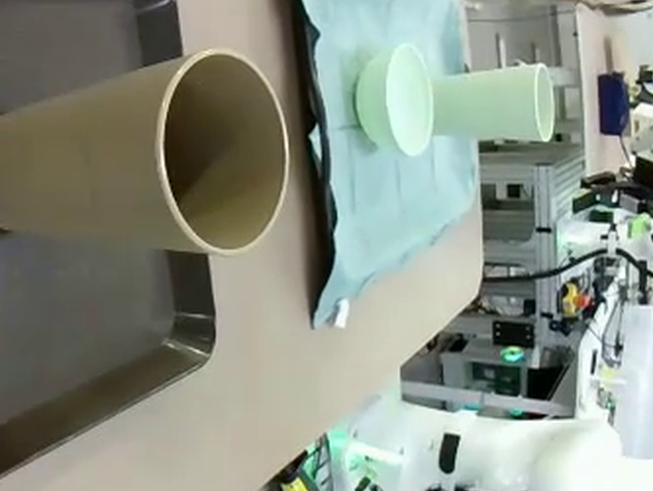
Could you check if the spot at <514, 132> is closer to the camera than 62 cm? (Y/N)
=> N
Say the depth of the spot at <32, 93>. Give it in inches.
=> It's roughly 16.6 in from the lens.
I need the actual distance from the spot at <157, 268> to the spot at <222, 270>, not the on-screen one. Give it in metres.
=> 0.100 m
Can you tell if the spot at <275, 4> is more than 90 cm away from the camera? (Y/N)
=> N
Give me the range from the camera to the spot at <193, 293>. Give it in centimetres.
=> About 55.7 cm from the camera.
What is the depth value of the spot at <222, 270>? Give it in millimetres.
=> 640 mm.
